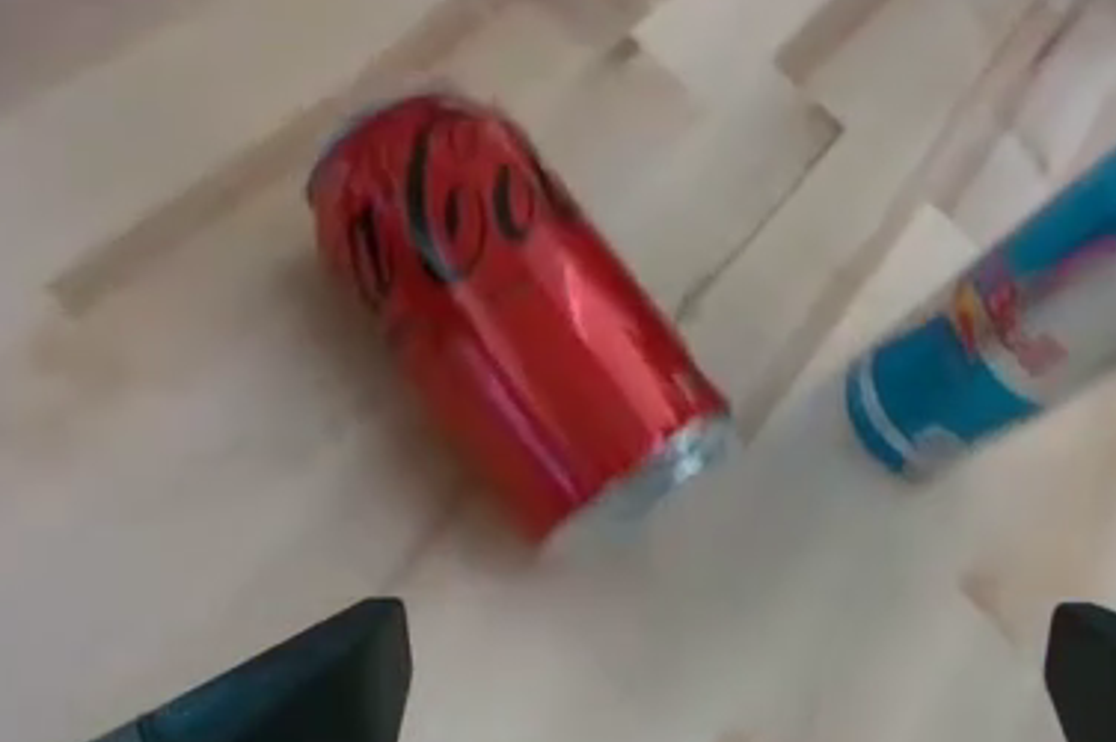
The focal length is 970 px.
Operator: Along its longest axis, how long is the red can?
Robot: 4.9 in
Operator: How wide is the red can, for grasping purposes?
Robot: 2.4 in
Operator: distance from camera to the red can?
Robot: 9.2 in
